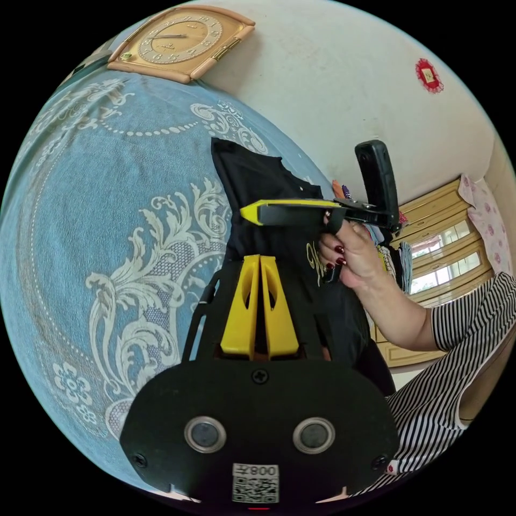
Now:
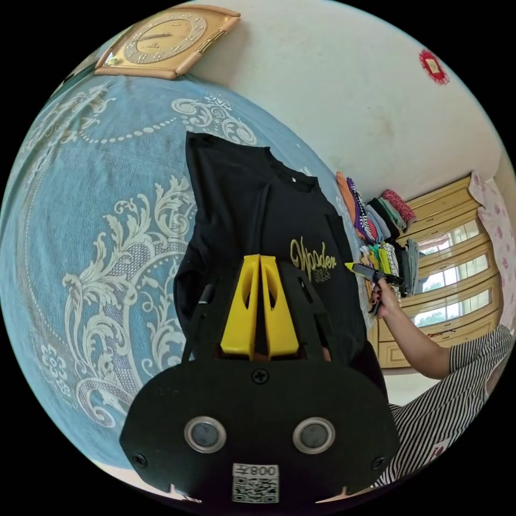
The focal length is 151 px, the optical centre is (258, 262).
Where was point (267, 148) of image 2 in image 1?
[280, 158]
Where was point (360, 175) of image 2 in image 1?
[354, 183]
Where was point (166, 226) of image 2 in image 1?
[207, 225]
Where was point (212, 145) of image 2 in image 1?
[234, 151]
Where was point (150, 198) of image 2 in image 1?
[188, 197]
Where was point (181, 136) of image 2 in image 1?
[207, 140]
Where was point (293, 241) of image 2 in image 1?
[308, 244]
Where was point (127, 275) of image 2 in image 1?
[172, 275]
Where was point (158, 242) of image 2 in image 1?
[201, 241]
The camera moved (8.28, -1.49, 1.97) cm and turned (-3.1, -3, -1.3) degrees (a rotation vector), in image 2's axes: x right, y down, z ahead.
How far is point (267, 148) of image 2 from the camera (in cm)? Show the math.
Same point in image 1: (280, 158)
Lens distortion: too large to triangulate
Depth ≈ 44.3 cm
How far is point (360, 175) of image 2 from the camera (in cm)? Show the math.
Same point in image 1: (354, 183)
Lens distortion: too large to triangulate
Depth ≈ 121.1 cm
